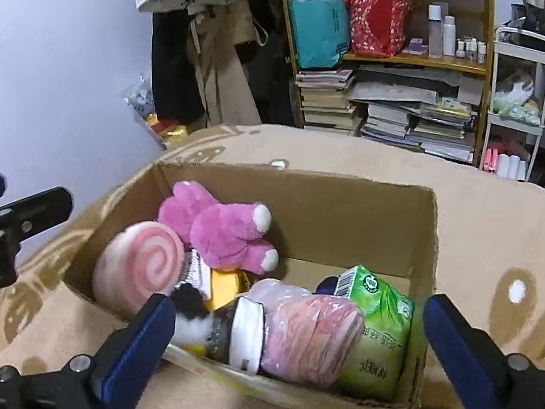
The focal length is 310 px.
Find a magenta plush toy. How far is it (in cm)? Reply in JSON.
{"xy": [225, 235], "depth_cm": 23.9}
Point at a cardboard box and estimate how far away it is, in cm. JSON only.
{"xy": [332, 223], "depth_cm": 25.0}
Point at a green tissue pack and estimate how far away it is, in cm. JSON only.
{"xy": [374, 363], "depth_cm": 15.4}
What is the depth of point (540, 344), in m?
0.193
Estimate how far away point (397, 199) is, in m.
0.210
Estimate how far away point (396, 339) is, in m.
0.170
